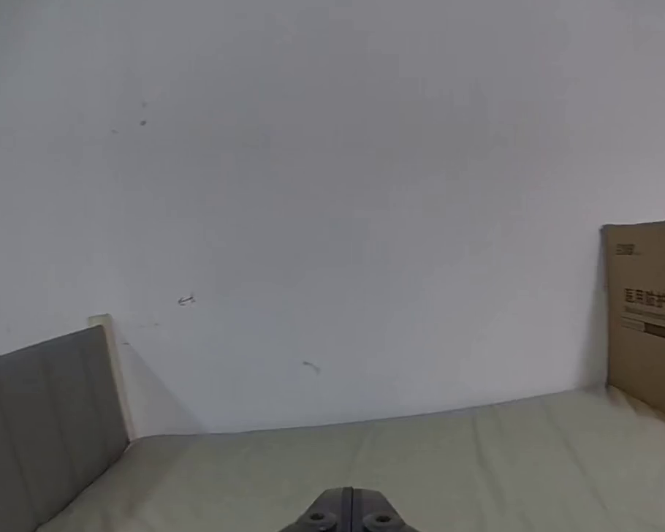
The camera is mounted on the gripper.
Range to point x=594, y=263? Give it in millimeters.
Around 1103 mm.
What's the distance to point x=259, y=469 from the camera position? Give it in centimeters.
It's 85.7 cm away.
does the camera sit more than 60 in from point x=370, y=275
No.
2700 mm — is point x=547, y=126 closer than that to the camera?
Yes.
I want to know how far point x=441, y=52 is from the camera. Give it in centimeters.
It's 110.6 cm away.
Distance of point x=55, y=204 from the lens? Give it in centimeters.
Around 112.8 cm.
